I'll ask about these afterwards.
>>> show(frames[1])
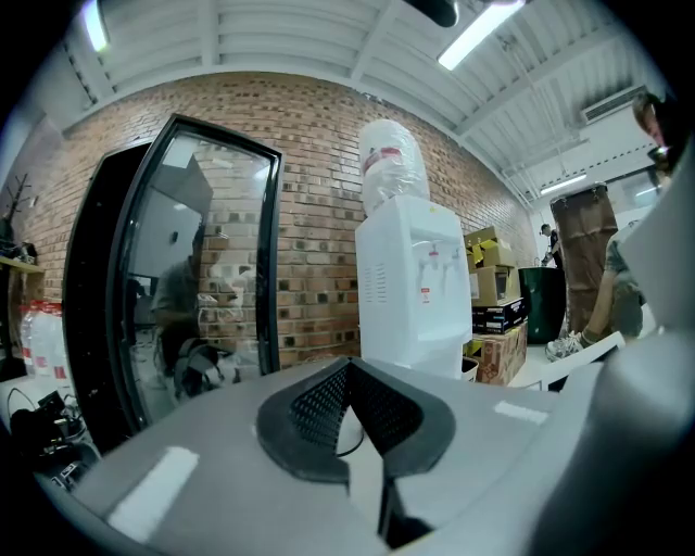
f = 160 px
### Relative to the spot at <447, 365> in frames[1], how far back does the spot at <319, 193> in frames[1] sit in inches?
It's 13.0 in farther away.

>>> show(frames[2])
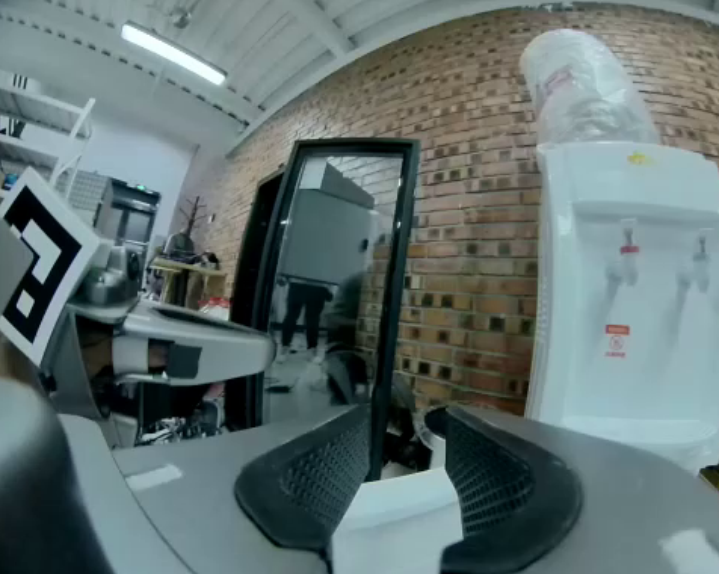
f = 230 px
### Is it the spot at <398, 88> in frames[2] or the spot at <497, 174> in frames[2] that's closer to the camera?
That's the spot at <497, 174> in frames[2].

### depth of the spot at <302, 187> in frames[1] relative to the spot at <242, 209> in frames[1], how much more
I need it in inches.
14.7 in.

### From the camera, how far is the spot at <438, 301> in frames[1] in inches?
About 17.5 in.

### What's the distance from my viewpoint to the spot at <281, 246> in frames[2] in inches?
Roughly 24.4 in.

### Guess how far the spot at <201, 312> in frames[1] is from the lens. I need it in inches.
I'd estimate 12.3 in.

